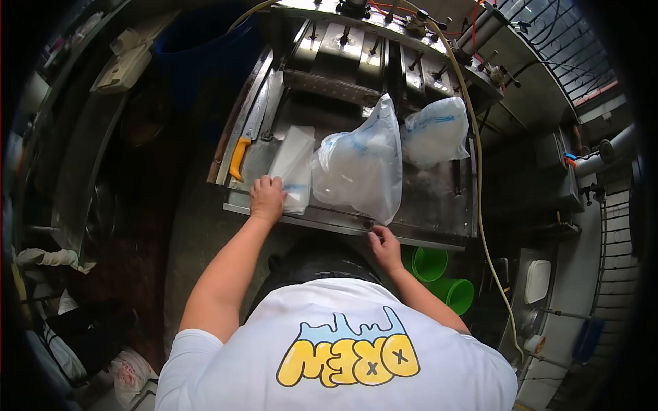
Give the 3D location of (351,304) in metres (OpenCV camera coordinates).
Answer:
(0.037, 0.129, 0.267)

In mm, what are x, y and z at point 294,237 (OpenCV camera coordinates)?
(-197, 186, 1369)

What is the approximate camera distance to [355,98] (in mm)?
649

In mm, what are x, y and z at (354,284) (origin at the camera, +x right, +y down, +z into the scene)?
(48, 119, 320)

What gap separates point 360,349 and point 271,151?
0.60 meters

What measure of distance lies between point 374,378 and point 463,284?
57.78 inches

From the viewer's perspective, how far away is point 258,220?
0.51 meters

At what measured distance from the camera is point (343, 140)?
1.335 ft

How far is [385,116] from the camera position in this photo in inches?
13.25

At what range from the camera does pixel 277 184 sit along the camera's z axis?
55.8 centimetres

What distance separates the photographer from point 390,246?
1.748 ft

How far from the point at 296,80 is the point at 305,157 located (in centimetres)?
27.5

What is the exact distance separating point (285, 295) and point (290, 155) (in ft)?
1.41

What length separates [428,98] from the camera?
648 millimetres

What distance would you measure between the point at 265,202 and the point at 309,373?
437 mm

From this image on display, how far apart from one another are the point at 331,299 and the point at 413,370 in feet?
0.51

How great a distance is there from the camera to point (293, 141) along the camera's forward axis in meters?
0.63

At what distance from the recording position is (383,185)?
346 mm

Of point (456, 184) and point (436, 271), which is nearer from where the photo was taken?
point (456, 184)
